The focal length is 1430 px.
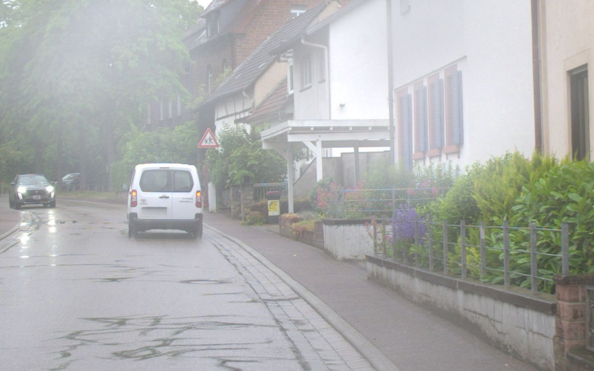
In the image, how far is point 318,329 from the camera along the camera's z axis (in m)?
15.1

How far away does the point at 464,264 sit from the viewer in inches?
563

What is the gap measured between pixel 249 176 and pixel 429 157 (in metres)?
11.6

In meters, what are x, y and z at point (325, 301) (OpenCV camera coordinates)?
(0.35, 1.39, 17.33)

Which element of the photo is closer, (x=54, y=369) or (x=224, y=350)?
(x=54, y=369)

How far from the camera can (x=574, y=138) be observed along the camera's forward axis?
19.1m

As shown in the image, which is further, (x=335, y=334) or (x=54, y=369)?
(x=335, y=334)

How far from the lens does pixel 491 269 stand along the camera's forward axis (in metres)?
12.8

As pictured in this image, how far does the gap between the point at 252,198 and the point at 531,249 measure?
33.6 m

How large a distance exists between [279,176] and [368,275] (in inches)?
970

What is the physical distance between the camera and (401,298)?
1717 centimetres

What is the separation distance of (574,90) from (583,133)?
65cm

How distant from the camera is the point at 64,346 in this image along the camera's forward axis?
42.1ft

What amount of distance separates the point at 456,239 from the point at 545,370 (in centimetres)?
437

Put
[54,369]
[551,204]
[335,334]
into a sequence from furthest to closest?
[335,334], [551,204], [54,369]

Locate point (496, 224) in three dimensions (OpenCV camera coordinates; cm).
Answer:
(192, 38, 1383)

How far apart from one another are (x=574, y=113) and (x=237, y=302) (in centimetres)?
520

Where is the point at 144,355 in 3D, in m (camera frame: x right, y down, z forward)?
(-1.28, 1.43, 12.09)

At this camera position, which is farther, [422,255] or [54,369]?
[422,255]

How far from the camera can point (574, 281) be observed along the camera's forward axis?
32.4ft

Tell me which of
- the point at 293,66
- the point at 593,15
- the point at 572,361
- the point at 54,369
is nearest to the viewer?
the point at 572,361

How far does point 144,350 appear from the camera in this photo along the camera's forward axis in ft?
41.6

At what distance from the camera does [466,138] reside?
2763 cm
